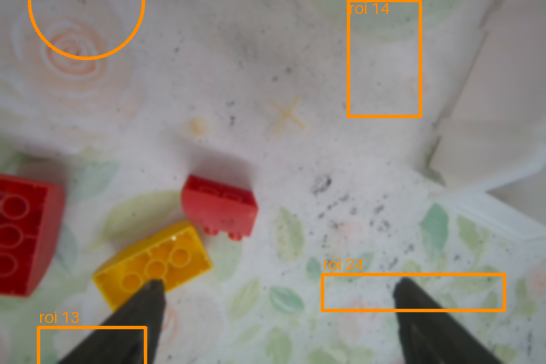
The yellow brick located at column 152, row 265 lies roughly 4.2 in from the fingertips.
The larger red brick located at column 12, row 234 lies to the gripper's left.
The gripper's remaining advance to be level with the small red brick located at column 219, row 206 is 2.4 in.
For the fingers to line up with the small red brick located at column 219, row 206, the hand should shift 1.5 in left.
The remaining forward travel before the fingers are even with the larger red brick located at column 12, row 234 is 1.8 in.
